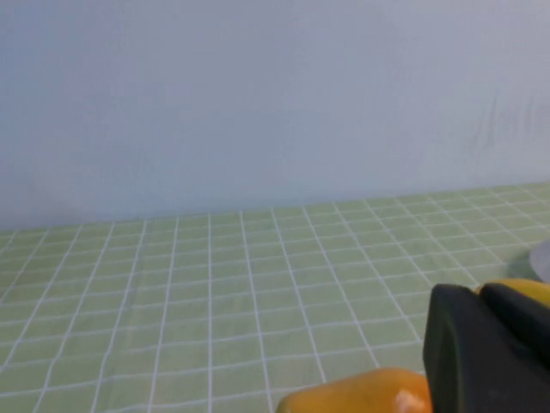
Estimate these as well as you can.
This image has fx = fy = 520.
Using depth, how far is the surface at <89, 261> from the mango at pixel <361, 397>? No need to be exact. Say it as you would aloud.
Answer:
eighteen inches
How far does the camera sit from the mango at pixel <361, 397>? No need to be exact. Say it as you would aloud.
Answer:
thirteen inches
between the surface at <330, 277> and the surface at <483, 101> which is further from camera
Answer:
the surface at <483, 101>
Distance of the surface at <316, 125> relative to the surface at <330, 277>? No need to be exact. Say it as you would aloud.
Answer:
ten inches
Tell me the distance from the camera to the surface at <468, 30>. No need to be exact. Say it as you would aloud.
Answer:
twenty-eight inches
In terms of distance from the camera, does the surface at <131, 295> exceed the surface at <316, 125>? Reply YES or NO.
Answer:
NO
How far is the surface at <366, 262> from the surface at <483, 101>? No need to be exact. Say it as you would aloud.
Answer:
thirteen inches
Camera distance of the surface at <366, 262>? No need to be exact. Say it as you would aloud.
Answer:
twenty-four inches
